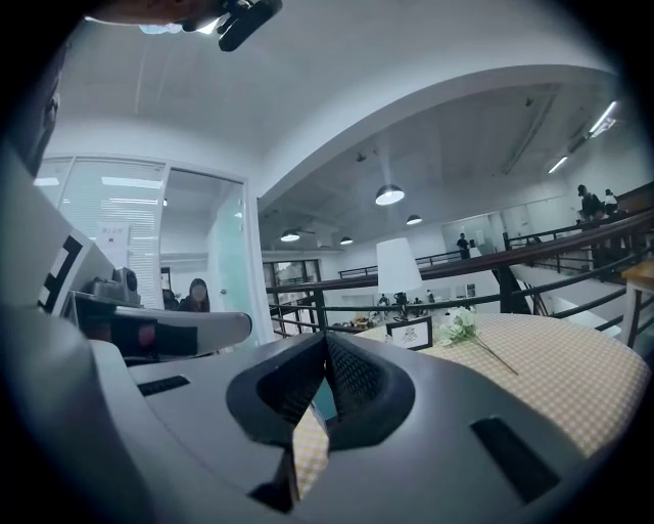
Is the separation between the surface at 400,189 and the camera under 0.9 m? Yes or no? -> no
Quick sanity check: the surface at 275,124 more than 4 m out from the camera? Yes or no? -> no
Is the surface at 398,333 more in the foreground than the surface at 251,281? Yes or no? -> yes
